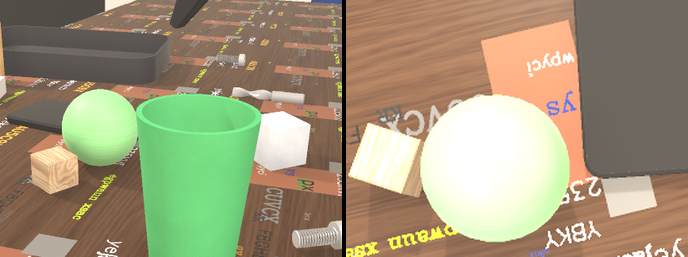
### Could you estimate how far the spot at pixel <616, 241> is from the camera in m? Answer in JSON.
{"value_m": 0.284}

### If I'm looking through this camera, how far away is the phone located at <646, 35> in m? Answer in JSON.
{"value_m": 0.294}

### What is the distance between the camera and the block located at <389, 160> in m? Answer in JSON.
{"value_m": 0.282}

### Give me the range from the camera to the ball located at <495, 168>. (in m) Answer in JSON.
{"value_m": 0.233}

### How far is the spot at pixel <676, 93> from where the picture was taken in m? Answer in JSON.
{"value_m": 0.285}

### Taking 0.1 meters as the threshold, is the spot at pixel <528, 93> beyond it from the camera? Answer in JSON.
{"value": true}

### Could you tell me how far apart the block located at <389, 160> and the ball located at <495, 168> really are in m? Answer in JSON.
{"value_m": 0.070}

